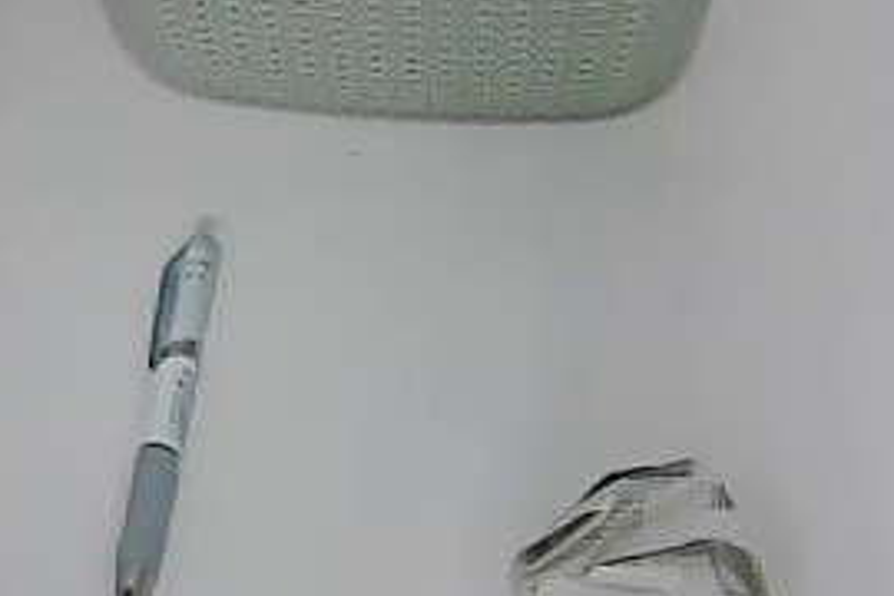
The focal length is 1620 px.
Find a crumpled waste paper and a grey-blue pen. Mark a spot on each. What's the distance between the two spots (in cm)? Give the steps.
Crumpled waste paper: pixel (647, 557), depth ≈ 40.4 cm
Grey-blue pen: pixel (160, 425), depth ≈ 42.9 cm
Gap in the image plane ≈ 12.9 cm
Depth gap = 42.9 − 40.4 = 2.5 cm
Total distance = √(gap in the image plane² + depth gap²) = √(12.9² + 2.5²) = 13.1 cm
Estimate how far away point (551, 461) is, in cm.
42.8
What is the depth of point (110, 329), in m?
0.462
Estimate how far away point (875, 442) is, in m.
0.430
